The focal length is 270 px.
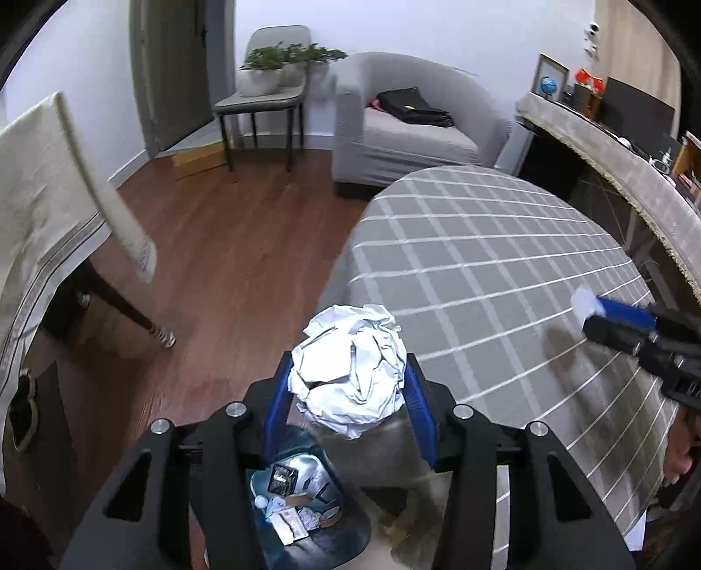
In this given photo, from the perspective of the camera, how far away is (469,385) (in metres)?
0.139

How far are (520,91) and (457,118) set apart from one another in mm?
651

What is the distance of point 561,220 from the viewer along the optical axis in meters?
0.285

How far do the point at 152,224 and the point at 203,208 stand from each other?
0.278 m

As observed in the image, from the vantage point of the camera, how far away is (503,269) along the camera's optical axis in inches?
8.02

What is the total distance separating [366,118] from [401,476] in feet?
3.752

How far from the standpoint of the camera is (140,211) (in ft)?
3.525

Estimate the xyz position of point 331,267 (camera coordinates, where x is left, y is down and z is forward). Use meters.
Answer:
(0.054, -0.077, 0.898)

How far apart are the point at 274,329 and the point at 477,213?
62.3cm

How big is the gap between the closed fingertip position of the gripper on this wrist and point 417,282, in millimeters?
84

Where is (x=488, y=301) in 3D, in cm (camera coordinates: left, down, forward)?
(-10.3, 0.8, 17.9)

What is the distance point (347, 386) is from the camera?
0.091m

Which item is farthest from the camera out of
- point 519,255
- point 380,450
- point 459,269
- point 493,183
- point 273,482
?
point 273,482

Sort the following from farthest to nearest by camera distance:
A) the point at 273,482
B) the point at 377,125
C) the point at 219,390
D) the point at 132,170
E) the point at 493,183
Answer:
the point at 132,170 > the point at 377,125 > the point at 219,390 > the point at 273,482 > the point at 493,183

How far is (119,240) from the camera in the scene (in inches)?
13.96

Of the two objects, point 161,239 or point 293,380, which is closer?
point 293,380

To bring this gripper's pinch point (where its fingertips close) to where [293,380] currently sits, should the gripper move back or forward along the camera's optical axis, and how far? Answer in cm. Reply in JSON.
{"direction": "back", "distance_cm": 3.7}

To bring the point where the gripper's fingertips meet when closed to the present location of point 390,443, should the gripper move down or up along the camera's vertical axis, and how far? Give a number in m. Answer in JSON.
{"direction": "down", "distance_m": 0.045}

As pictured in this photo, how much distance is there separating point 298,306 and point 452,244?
62.7 cm

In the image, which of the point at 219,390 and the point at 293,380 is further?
the point at 219,390

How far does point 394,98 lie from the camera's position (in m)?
1.036

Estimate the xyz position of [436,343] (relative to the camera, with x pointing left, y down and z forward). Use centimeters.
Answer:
(-5.4, 3.2, 15.5)

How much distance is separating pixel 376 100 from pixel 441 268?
129.3 cm

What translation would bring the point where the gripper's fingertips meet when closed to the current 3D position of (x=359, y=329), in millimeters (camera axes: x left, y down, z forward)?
(-5, -20, -29)

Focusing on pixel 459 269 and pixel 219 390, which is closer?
pixel 459 269

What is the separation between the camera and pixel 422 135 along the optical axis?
2.878 feet

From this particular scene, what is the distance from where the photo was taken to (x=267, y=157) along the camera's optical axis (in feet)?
4.655
